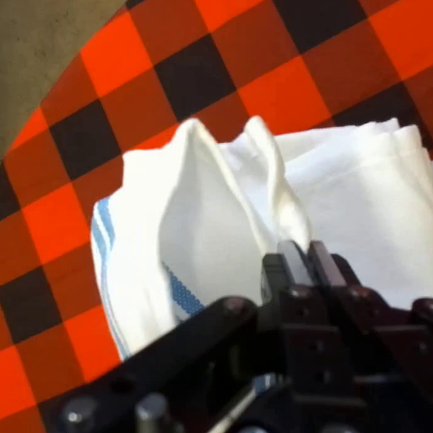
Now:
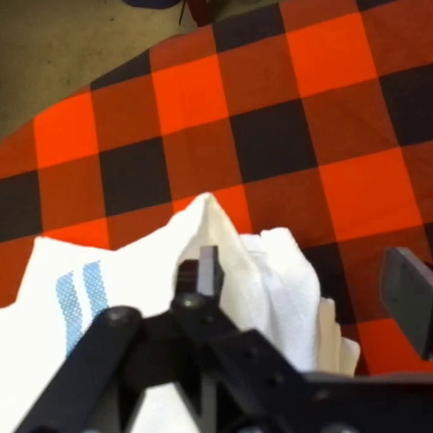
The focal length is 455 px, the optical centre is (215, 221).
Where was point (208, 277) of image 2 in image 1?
moved
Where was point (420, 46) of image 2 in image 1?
out of view
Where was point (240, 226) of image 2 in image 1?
[308, 94]
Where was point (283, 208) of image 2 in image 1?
[345, 67]
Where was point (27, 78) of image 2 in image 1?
[1, 61]
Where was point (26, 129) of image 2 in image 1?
[75, 64]
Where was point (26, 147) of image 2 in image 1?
[80, 81]
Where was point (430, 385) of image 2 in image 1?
on the gripper
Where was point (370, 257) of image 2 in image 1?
out of view
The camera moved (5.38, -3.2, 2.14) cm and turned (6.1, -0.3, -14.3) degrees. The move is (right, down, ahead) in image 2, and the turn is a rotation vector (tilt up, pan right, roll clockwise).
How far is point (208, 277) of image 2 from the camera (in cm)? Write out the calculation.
In image 1: it moved, so can't triangulate
Depth by eye: about 14.1 cm
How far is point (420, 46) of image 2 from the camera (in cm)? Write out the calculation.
In image 1: out of view, so can't triangulate
Depth by eye: about 23.6 cm
